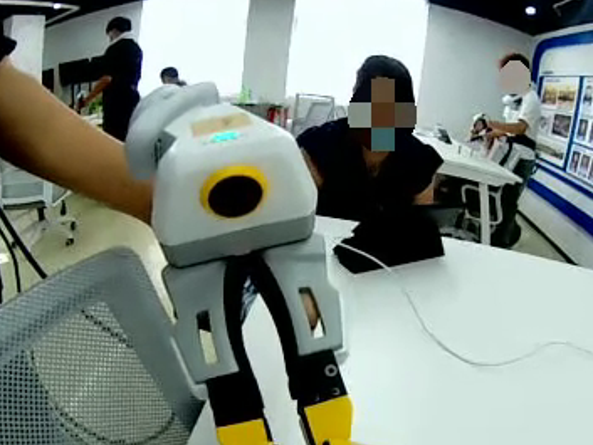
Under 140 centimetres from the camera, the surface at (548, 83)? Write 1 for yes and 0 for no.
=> 0
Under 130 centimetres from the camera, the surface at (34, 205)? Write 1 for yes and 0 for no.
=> 0
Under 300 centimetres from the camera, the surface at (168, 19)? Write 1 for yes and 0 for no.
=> 0
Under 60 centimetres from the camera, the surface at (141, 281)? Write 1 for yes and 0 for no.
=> 1
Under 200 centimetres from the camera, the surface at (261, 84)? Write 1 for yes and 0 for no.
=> 0
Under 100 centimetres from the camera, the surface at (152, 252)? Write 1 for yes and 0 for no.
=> 0
